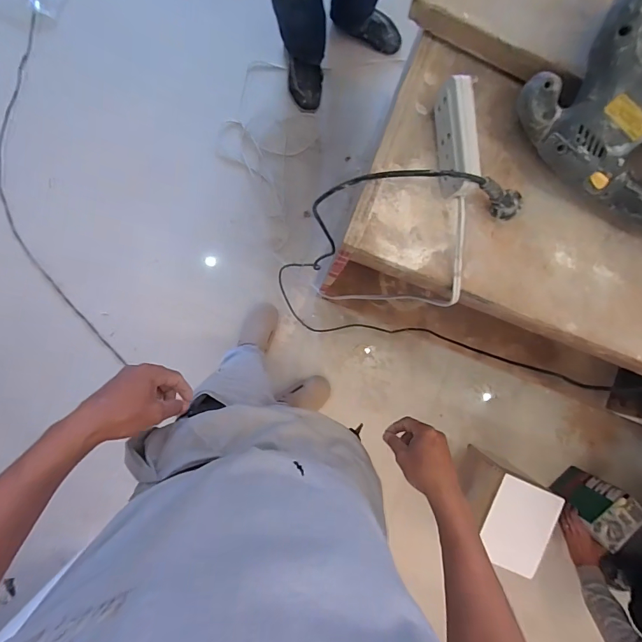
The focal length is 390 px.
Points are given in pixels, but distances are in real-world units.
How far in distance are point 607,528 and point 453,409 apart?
511mm

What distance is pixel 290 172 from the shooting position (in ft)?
4.16

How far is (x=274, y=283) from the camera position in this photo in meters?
1.30

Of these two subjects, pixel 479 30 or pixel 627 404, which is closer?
pixel 479 30

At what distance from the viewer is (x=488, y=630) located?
377 mm

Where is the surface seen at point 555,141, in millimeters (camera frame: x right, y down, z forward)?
(244, -186, 404)

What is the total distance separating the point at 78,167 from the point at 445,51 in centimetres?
123.2

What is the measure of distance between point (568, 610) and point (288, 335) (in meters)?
1.42

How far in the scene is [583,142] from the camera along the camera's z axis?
0.39 meters

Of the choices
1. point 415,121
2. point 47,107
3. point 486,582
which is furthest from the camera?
point 47,107

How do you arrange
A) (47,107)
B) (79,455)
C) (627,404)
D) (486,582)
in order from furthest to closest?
(47,107) → (627,404) → (486,582) → (79,455)

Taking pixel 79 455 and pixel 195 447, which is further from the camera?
pixel 195 447

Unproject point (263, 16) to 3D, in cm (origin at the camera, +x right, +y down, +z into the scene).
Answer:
(-19.6, -104.9, 133.8)

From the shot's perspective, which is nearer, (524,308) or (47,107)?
(524,308)

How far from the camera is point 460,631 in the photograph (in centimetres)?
39.2

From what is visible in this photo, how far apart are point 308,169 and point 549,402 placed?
1.11 metres

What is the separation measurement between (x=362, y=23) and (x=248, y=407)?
4.171 feet

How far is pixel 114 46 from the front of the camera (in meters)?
1.30

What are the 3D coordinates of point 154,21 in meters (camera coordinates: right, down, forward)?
(-0.558, -1.001, 1.302)

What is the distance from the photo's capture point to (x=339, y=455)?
1.740 ft

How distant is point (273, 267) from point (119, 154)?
0.66 m

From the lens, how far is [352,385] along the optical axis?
1306 mm

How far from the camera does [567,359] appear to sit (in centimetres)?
117.4
